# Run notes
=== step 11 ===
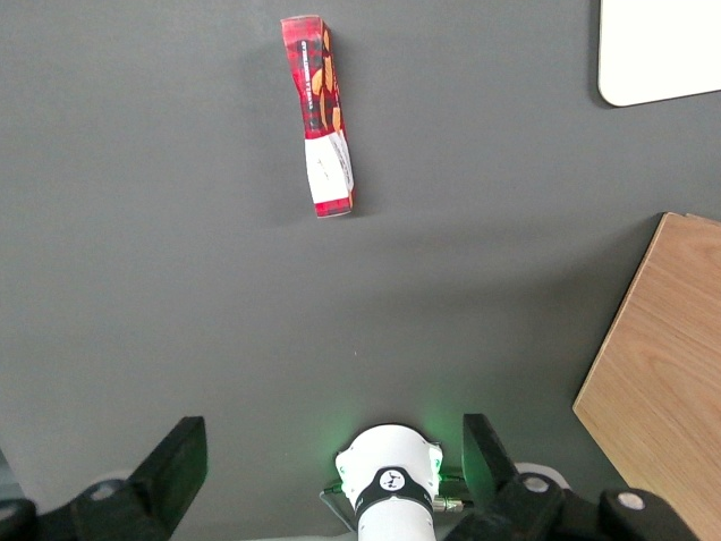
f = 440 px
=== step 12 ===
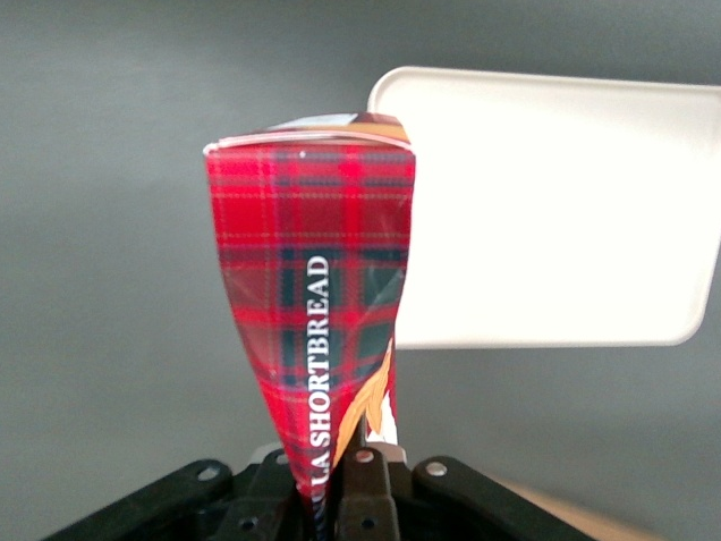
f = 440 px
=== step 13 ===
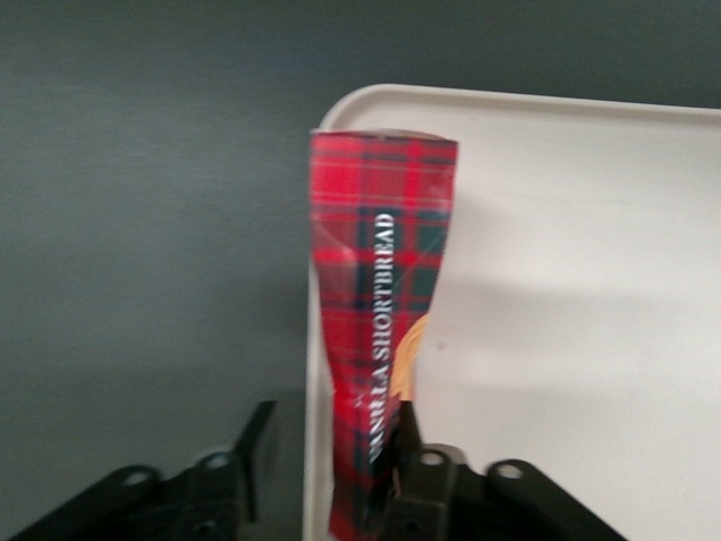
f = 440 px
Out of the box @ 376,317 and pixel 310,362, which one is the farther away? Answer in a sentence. Pixel 310,362 is deeper.
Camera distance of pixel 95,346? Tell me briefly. Maybe 8.5 inches.
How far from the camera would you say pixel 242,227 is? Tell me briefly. 8.4 inches from the camera.
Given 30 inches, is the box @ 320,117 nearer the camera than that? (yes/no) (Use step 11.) Yes
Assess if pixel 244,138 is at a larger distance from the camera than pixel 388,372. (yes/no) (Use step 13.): Yes
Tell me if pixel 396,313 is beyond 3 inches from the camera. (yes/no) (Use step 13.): Yes
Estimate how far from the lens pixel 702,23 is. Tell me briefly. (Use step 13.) Maybe 8.7 inches.
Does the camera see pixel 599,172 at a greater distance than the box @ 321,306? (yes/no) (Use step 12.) Yes
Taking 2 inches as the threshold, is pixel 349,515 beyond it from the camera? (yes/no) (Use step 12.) Yes
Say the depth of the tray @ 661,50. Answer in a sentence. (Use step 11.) Its depth is about 21.1 inches.
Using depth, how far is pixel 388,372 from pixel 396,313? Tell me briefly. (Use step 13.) ~0.7 inches
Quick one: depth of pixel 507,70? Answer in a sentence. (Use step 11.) It's about 21.6 inches away.
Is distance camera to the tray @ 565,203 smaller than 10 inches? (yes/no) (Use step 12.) No
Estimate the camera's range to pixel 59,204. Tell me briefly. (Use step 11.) 23.8 inches or so.
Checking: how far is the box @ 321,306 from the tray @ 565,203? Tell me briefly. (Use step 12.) approx 16.0 inches
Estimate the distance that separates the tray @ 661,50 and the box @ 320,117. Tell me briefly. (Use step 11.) Best guess: 16.9 inches.
